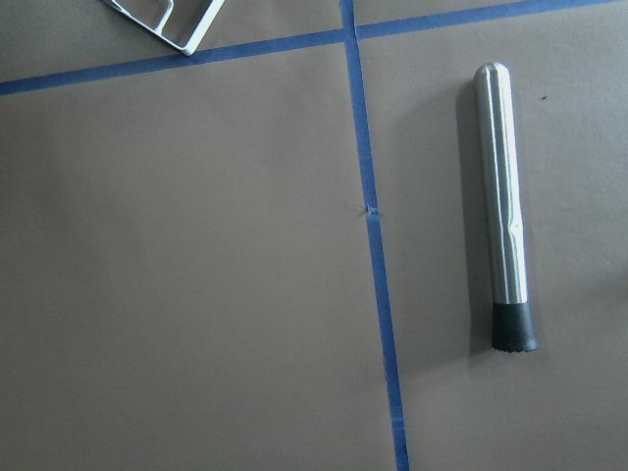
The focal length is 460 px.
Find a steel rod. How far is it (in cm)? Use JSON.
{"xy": [505, 205], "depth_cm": 32.8}
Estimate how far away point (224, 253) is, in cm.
35.9
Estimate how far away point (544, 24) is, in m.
0.334
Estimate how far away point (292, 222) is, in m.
0.355
